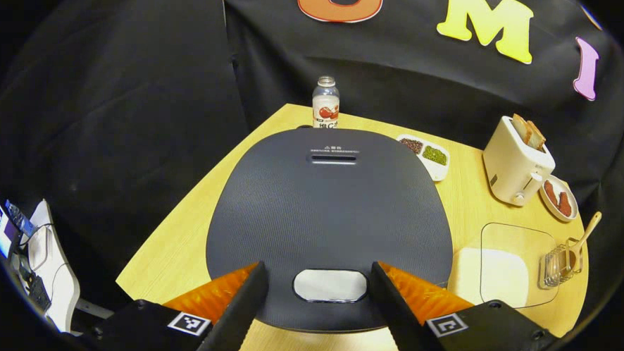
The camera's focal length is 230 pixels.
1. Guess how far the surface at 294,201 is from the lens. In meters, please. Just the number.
0.197
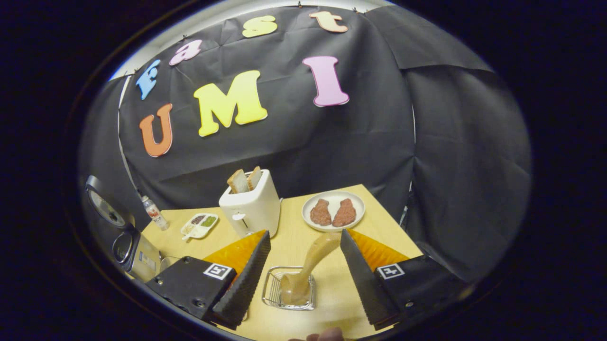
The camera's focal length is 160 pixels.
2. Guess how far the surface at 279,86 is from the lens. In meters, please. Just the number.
0.564
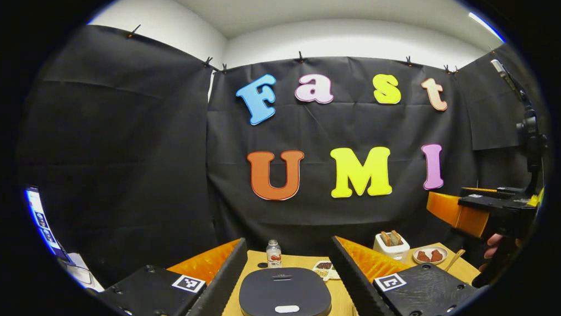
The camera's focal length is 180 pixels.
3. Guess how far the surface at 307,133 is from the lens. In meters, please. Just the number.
0.902
